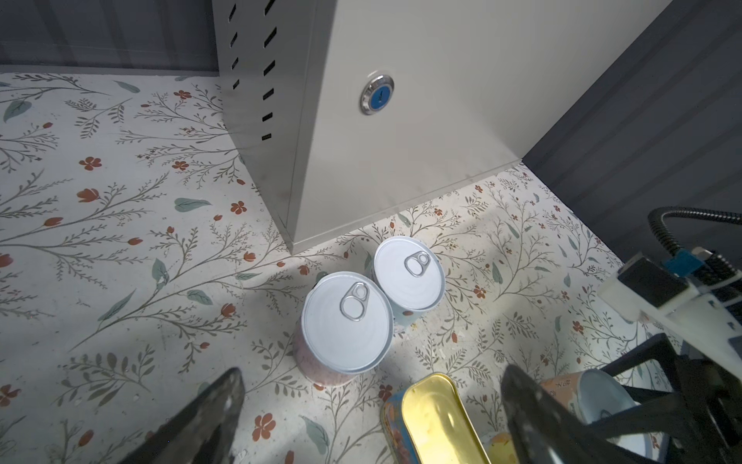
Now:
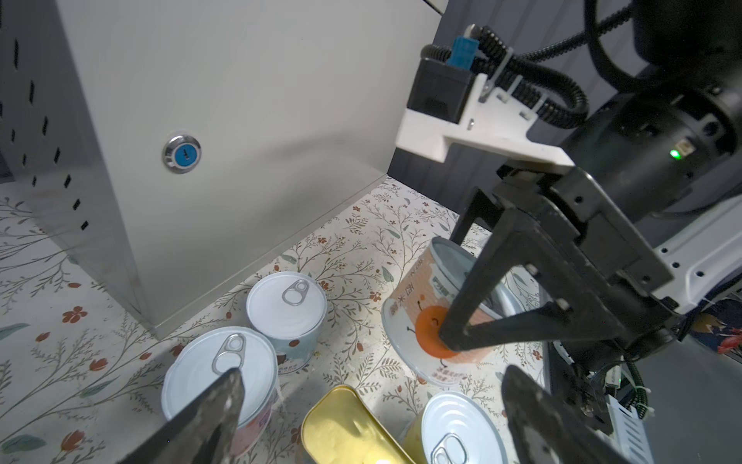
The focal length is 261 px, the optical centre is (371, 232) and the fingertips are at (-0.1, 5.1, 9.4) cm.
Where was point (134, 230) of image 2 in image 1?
[315, 157]
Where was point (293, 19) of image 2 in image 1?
out of view
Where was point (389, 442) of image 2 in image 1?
[478, 450]
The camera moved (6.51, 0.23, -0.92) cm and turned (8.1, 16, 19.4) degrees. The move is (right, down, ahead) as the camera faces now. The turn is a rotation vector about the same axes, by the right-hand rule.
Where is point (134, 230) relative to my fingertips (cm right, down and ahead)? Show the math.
In image 1: (315, 157)
Lens distortion: small
With the camera's turn undone = (315, 157) rotated by (-8.1, -16, -19.4) degrees = (217, 226)
Disparity in x = 217 - 134 = 83 px
Pixels from centre = 217 - 371 = -154 px
Depth = (focal length · move right - pixels from centre · move ahead) / disparity = (261 · 6.51 - (-154) · (-0.92)) / 83 = (1699.11 - 141.68) / 83 = 1557.43 / 83 = 18.8 cm
Right of the camera = (x - centre x) · depth / focal length = (134 - 371) · 18.8 / 261 = -17.1 cm
Down from the camera = (y - centre y) · depth / focal length = (230 - 232) · 18.8 / 261 = -0.1 cm
From the fingertips = (right, down, depth) - fingertips = (-17.1, -0.1, 18.8) - (-0.1, 5.1, 9.4) = (-17.0, -5.2, 9.4) cm
Between the fingers? no
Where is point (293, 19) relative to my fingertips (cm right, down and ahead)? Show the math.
In image 1: out of view, so can't triangulate
Estimated depth ≈ 22.2 cm
Right of the camera ≈ -6.6 cm
Down from the camera ≈ -17.0 cm
From the fingertips = (right, down, depth) - fingertips = (-6.6, -17.0, 22.2) - (-0.1, 5.1, 9.4) = (-6.5, -22.1, 12.8) cm
Between the fingers? no
